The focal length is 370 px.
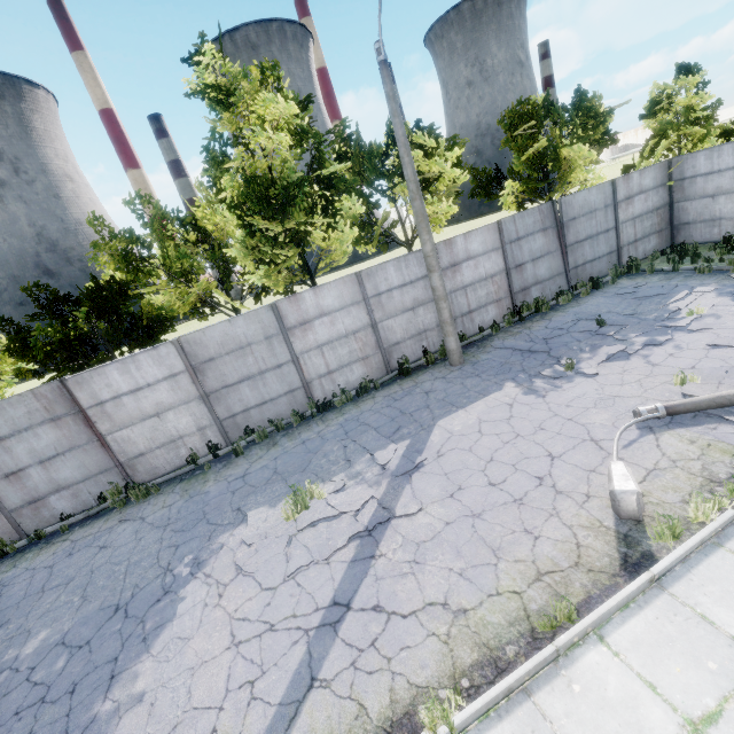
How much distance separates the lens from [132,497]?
9.86 meters

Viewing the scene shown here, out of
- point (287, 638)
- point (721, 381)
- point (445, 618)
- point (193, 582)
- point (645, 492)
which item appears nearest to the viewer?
point (445, 618)

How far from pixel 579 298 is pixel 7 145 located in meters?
84.2

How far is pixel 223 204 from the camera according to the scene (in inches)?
477

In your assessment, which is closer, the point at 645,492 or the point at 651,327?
the point at 645,492

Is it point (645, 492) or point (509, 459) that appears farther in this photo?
point (509, 459)

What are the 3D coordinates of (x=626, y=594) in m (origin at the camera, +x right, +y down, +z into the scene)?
(2.97, 2.60, 4.20)

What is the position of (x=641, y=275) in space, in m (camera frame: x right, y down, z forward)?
(10.86, -3.60, 14.51)

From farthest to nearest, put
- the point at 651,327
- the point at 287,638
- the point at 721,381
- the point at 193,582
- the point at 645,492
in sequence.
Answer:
1. the point at 651,327
2. the point at 721,381
3. the point at 193,582
4. the point at 645,492
5. the point at 287,638

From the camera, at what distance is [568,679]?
378cm

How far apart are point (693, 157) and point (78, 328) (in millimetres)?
25934

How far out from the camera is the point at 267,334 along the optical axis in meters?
11.2

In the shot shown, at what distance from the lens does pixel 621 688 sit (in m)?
3.59

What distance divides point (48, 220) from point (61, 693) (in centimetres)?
7849

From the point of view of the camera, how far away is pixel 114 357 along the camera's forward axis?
47.7 feet

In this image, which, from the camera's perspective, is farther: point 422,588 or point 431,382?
point 431,382

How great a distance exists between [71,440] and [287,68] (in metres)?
82.5

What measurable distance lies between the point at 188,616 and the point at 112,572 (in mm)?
2889

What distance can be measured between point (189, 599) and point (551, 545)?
597 centimetres

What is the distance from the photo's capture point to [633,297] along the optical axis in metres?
12.5

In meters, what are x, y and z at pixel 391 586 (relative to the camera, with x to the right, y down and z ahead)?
(0.36, 3.21, 5.37)

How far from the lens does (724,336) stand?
8594 mm

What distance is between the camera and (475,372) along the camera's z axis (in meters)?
11.1
